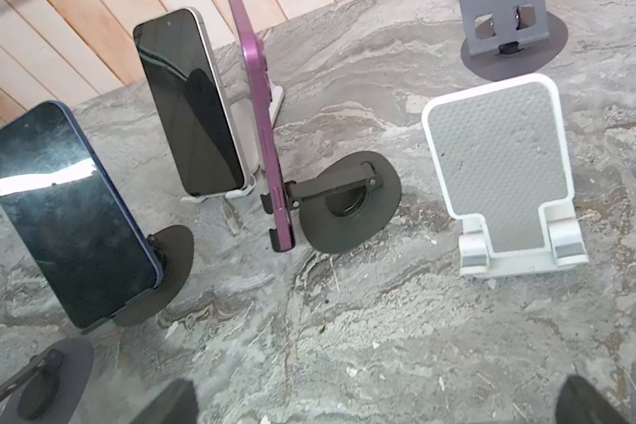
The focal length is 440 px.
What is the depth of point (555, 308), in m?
0.235
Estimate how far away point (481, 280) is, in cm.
26.1
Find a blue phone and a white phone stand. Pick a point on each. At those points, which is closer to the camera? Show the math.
Blue phone: at (51, 185), depth ≈ 31.3 cm
White phone stand: at (491, 128), depth ≈ 22.0 cm
Compare the depths: 22.0 < 31.3
Answer: white phone stand
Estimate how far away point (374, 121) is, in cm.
38.5
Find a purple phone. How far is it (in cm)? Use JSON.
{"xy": [254, 51], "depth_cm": 21.6}
